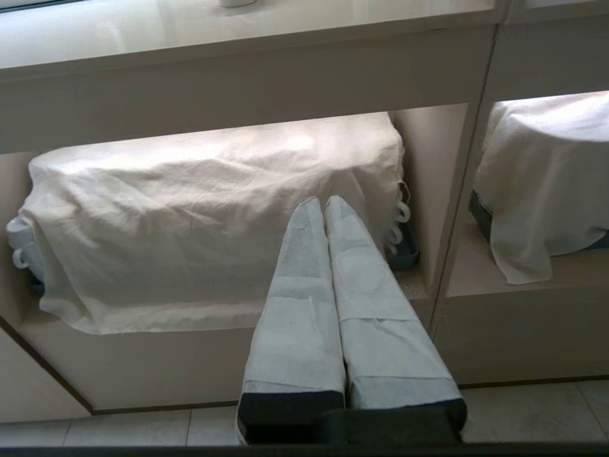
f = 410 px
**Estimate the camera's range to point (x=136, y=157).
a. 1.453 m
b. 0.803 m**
b.

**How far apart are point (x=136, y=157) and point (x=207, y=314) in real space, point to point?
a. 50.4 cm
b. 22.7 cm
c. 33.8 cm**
c.

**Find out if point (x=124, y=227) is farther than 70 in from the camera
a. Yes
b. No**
b.

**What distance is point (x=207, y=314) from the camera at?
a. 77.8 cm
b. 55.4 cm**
a.

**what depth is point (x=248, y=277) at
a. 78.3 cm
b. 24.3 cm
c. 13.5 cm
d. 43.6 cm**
a.

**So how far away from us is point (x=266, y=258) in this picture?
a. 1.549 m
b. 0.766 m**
b.

